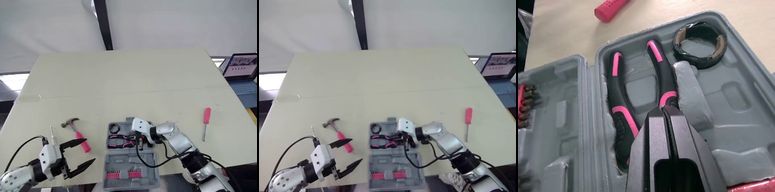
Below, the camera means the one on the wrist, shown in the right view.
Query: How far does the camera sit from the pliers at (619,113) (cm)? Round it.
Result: 12
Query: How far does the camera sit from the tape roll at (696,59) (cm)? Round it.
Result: 13
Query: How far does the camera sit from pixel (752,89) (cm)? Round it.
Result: 11
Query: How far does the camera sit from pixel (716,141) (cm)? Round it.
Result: 10
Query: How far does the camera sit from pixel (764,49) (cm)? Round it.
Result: 14
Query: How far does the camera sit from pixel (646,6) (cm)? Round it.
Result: 21
